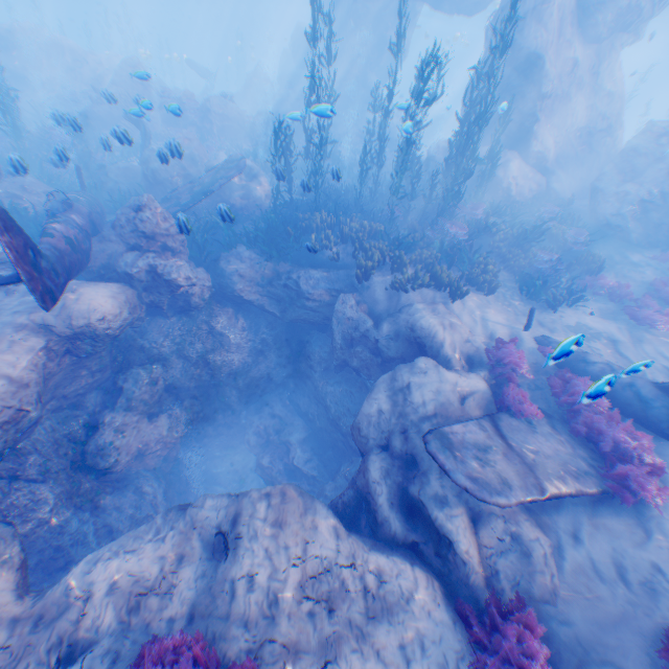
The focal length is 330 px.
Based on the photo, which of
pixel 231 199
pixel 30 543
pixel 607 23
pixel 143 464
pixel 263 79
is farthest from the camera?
pixel 263 79

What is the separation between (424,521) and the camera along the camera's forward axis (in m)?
6.79

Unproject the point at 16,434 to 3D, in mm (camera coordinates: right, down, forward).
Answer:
(-6237, 1956, 6555)

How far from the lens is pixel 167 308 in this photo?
10.9 m

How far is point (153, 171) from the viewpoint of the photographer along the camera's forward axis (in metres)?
15.4

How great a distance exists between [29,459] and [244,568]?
6.05 meters

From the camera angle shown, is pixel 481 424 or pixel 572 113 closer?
pixel 481 424

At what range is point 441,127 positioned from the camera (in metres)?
37.5

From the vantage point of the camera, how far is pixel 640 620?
5133 millimetres

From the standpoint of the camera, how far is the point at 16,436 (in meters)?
6.54

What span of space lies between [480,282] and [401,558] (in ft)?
31.4

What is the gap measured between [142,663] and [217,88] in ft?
234

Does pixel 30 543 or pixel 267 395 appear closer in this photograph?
pixel 30 543

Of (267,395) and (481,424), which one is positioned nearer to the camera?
(481,424)

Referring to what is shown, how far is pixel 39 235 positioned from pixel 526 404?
15717 mm

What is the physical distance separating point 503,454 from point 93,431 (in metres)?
10.5

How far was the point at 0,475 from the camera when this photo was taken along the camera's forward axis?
7.22 meters

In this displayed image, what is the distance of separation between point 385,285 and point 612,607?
8.98 meters

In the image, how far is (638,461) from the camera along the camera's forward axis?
22.9 ft

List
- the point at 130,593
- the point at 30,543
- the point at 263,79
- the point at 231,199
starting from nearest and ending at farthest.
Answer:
1. the point at 130,593
2. the point at 30,543
3. the point at 231,199
4. the point at 263,79

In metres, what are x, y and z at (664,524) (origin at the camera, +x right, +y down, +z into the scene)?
(6.07, 3.49, 6.15)

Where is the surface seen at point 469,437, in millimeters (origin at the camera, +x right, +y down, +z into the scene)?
(2705, 2057, 6684)

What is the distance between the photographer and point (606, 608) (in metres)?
5.34
